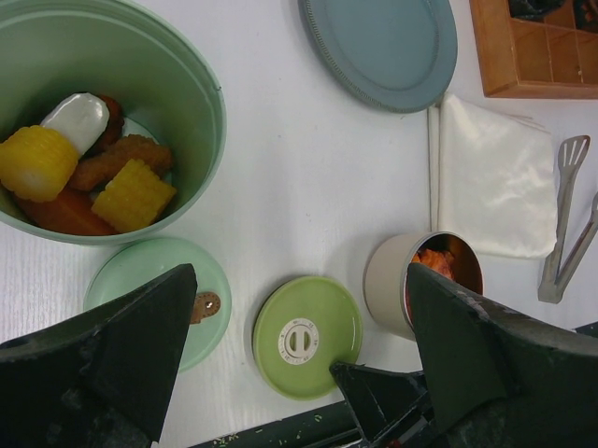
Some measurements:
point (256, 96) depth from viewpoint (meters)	0.345
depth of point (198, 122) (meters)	0.207
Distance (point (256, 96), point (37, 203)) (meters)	0.205
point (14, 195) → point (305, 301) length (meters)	0.234
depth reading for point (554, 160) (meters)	0.581
